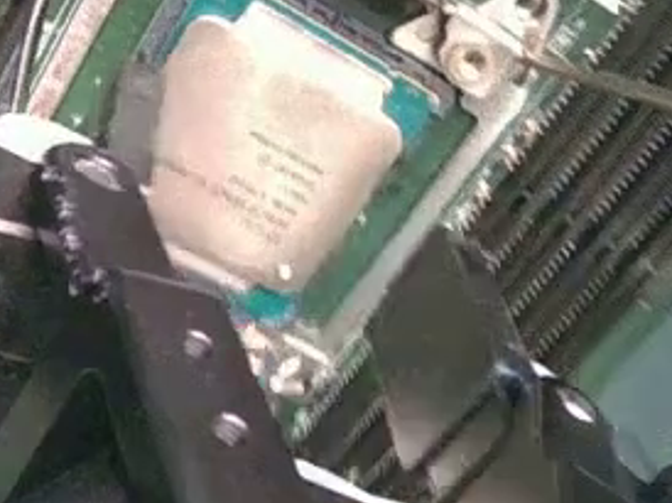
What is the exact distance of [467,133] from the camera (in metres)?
0.181

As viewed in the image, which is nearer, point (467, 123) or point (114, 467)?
point (114, 467)

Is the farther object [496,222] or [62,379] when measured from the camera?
[496,222]

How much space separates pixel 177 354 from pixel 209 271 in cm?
10.1

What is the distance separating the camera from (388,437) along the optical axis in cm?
20.9

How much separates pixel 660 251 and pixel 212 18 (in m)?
0.099

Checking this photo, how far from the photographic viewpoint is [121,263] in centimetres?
9.6

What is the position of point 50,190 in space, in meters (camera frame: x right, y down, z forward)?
(-0.031, -0.007, 0.103)

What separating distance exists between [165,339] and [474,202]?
11.3 centimetres

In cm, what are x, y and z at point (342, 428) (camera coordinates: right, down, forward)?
(0.1, 3.7, 20.7)

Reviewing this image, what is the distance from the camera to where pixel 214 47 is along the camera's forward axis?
16.4cm

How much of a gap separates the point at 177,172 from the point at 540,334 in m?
0.081

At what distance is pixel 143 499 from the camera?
0.238ft

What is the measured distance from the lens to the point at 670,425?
0.630ft

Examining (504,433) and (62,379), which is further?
(504,433)

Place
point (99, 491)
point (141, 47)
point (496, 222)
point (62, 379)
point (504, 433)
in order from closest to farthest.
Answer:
1. point (99, 491)
2. point (62, 379)
3. point (504, 433)
4. point (141, 47)
5. point (496, 222)

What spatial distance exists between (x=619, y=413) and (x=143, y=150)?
110mm

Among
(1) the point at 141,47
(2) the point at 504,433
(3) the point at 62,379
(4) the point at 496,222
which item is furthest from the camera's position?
(4) the point at 496,222

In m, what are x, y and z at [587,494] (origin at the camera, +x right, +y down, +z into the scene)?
(0.025, 0.025, 0.102)

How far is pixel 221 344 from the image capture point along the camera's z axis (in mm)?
87

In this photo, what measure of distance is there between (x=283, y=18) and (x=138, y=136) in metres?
0.033

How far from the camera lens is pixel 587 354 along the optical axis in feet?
0.675

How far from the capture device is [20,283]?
100 mm
